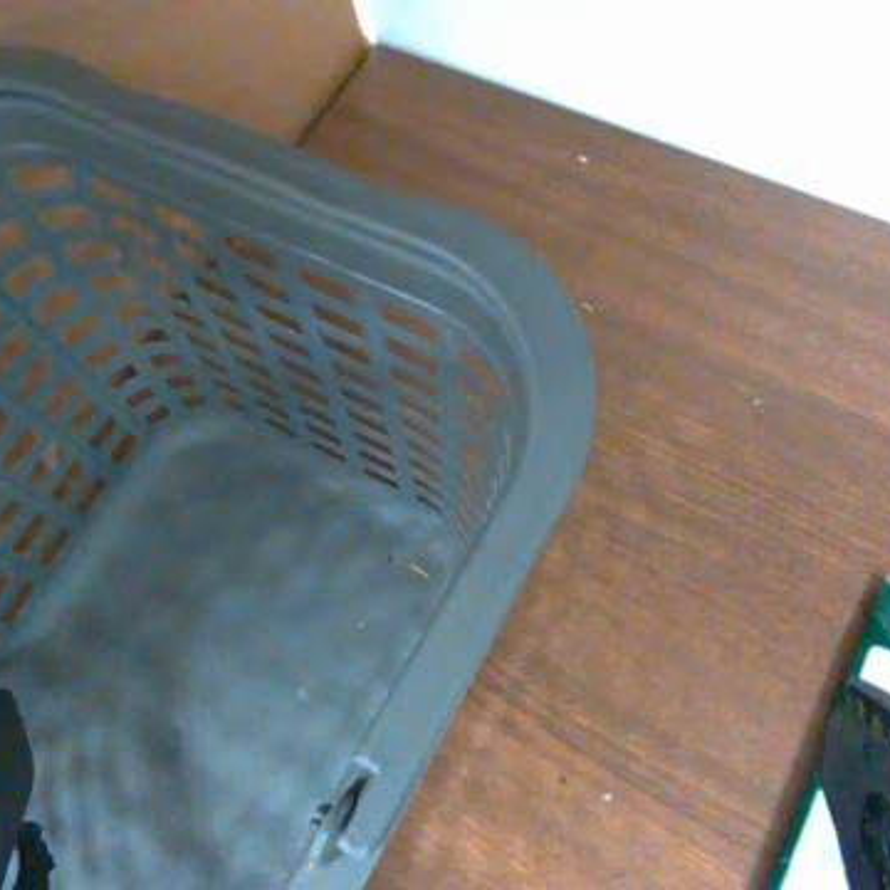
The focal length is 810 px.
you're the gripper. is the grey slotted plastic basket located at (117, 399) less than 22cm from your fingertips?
no
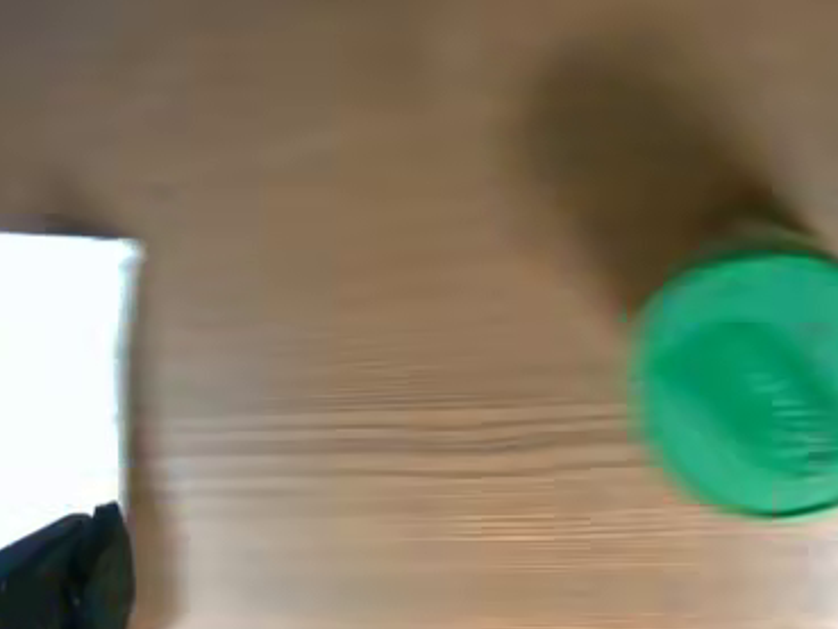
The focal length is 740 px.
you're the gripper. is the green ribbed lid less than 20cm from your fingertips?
yes
